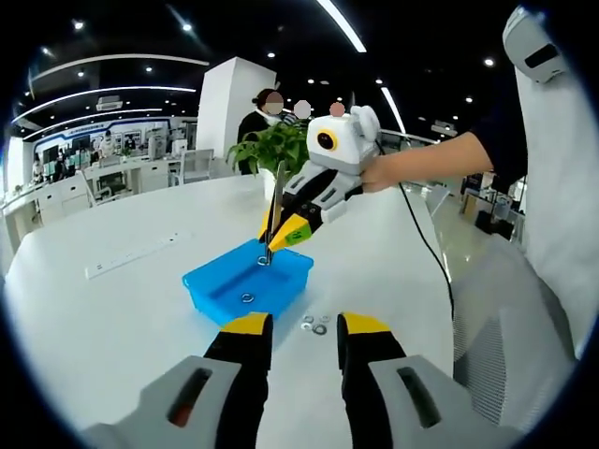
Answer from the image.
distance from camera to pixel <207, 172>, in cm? 239.7 cm
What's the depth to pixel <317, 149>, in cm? 22.8 cm
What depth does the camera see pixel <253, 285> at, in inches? 12.0 in
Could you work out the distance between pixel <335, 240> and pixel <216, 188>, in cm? 68.0 cm
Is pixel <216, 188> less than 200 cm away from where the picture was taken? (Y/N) Y
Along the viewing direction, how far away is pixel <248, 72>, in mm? 2541 mm
